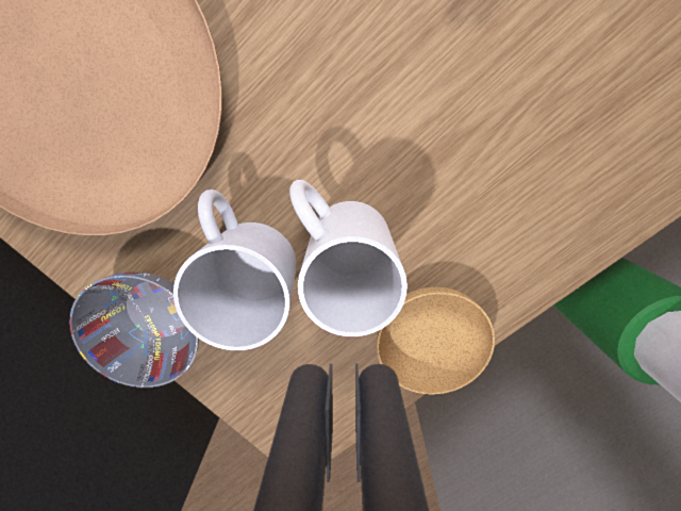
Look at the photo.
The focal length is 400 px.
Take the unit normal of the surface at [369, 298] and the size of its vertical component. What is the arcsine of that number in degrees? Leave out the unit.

0

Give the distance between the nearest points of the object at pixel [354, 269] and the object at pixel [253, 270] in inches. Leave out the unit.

0.5

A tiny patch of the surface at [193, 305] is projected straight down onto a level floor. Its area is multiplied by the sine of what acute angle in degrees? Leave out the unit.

2

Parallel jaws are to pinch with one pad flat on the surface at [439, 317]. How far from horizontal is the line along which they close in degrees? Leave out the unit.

90

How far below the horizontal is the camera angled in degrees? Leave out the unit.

71

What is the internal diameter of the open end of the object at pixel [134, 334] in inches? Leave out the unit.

3.8

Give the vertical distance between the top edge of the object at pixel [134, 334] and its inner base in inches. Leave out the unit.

1.7

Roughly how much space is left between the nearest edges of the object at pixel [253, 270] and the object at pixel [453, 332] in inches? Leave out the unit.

3.1

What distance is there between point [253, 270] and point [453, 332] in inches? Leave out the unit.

7.4

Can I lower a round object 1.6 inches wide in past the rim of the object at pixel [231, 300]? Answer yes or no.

yes

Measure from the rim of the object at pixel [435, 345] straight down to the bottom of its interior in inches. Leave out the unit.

1.1

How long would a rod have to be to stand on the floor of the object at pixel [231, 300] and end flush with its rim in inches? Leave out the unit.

2.8

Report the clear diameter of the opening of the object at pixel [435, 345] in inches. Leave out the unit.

3.8

